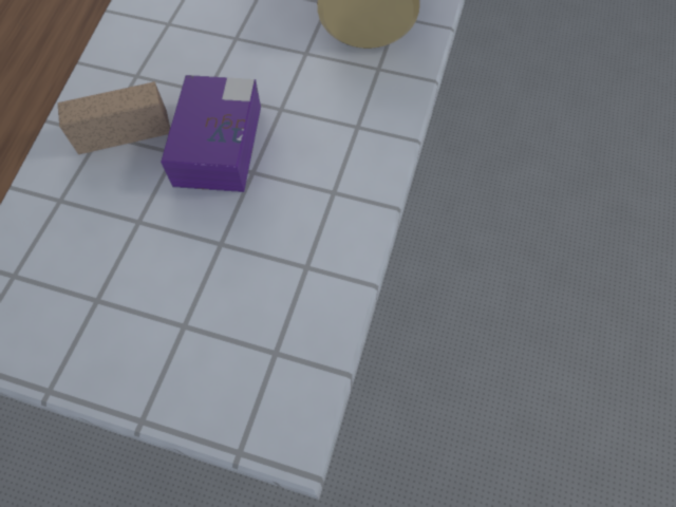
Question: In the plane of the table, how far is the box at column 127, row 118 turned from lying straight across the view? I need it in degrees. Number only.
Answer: 16

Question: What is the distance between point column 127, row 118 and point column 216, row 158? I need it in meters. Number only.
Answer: 0.067

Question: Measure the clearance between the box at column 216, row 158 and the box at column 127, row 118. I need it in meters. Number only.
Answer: 0.010

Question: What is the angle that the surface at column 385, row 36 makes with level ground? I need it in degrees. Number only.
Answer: 90

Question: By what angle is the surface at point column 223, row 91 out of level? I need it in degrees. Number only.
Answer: 0

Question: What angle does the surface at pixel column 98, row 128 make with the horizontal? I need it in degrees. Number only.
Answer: 90

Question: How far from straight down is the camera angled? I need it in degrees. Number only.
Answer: 27

